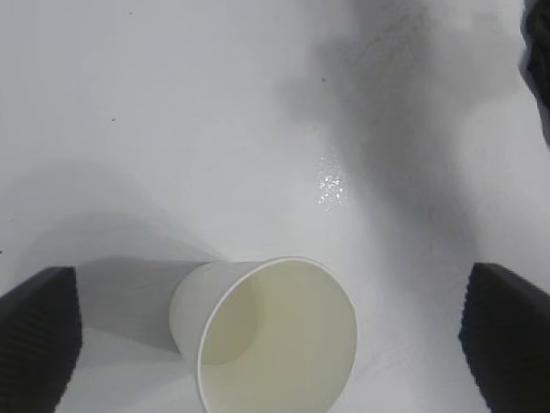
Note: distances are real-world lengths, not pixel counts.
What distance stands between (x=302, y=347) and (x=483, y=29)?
9.59 inches

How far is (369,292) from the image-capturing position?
0.324 metres

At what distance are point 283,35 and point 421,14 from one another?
0.099 m

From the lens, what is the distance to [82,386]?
255 mm

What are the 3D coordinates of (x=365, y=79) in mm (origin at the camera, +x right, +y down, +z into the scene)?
(53, -75, 323)

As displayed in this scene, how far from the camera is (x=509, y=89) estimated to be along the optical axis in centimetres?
37.1

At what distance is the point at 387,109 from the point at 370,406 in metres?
0.172

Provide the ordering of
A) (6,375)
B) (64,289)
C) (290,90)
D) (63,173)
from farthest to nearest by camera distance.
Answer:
1. (290,90)
2. (63,173)
3. (64,289)
4. (6,375)

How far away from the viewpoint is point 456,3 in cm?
35.1

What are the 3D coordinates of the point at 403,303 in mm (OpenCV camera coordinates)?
(77, 58, 334)

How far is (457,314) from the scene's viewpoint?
35.2 centimetres

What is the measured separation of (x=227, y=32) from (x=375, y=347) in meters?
0.195

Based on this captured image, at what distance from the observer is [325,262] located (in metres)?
0.312

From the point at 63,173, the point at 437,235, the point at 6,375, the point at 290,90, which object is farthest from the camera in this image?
the point at 437,235

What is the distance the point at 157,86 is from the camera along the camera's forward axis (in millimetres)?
269

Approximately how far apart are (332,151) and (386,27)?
0.086 meters

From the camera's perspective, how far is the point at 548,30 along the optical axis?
35.6 cm

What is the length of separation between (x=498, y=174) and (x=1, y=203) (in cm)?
29.4

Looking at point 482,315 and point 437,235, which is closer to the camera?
point 482,315

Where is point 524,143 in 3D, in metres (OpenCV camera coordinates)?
(0.171, -0.043, 0.377)

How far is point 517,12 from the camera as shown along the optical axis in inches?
14.66

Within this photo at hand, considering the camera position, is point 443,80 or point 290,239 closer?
point 290,239

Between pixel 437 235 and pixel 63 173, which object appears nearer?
pixel 63 173
